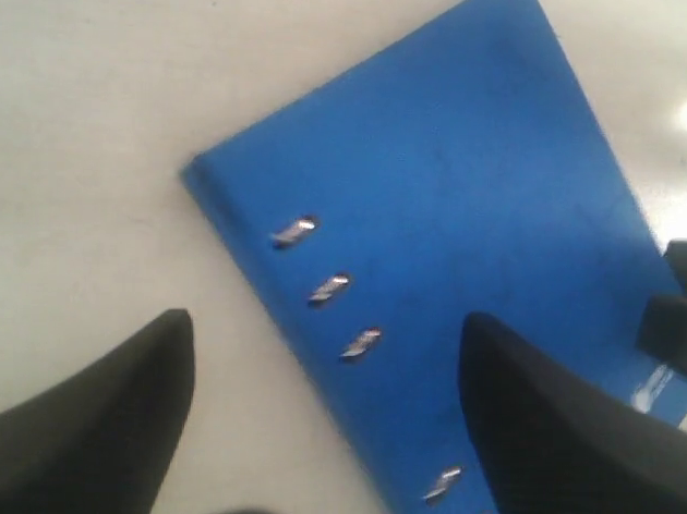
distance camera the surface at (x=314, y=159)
About 16.3 cm.

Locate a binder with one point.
(x=433, y=192)

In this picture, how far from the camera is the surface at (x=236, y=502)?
About 15.7 cm.

